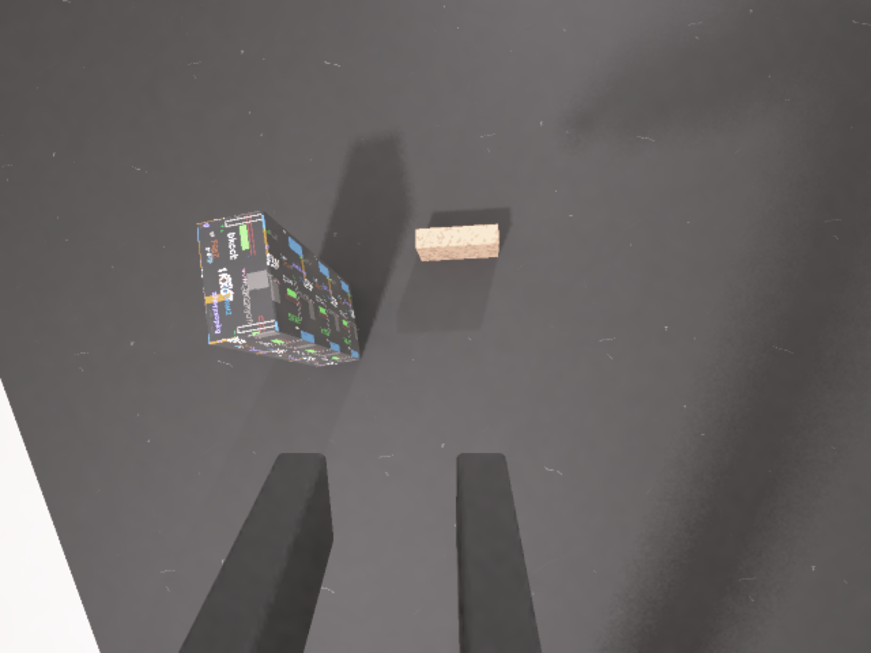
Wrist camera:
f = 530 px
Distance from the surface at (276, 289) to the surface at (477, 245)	17.9cm
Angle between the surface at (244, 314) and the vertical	90°
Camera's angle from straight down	10°
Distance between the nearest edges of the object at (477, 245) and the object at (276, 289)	6.4cm
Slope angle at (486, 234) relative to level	0°
